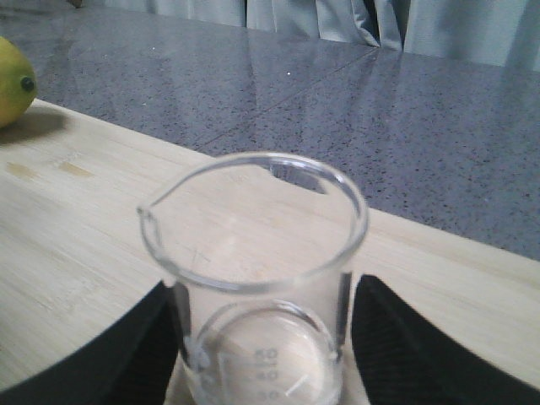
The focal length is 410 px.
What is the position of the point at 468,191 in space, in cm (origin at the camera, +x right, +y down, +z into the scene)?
(10.9, -0.1, 23.2)

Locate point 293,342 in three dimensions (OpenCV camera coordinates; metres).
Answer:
(0.006, 0.043, 0.118)

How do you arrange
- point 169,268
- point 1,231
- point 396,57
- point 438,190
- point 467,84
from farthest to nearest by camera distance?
point 396,57 → point 467,84 → point 438,190 → point 1,231 → point 169,268

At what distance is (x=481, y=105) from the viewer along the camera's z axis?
0.338 metres

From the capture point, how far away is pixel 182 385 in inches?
4.69

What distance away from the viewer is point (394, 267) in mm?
157

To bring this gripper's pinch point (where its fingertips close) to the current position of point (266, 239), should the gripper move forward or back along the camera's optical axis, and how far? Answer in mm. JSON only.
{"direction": "forward", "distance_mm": 32}

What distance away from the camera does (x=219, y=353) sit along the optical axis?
11.6 cm

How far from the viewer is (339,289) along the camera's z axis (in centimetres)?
13.4

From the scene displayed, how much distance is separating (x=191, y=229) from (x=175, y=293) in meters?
0.023

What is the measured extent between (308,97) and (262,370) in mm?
281

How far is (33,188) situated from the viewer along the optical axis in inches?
8.24

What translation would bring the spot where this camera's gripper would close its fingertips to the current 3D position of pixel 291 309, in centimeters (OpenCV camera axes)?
(0.5, 0.1, -0.1)

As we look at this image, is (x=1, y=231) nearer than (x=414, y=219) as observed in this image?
Yes

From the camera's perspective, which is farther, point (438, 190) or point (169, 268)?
point (438, 190)

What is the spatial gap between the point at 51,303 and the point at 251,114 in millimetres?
219

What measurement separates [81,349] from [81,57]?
472 mm

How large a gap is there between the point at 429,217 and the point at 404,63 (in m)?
0.273

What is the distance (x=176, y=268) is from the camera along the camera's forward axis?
101 mm

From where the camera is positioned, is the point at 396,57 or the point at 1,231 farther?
the point at 396,57

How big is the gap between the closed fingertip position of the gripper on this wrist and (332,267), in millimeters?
35

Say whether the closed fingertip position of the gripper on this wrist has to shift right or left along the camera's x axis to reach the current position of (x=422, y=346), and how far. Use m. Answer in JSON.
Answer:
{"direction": "right", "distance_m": 0.028}

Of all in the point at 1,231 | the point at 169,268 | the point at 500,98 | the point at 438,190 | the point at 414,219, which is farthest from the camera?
the point at 500,98

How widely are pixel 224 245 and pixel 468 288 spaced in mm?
88

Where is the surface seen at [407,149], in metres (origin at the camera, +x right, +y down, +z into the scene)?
(0.090, -0.029, 0.277)

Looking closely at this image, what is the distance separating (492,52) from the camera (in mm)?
437

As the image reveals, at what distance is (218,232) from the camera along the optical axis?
14.2cm
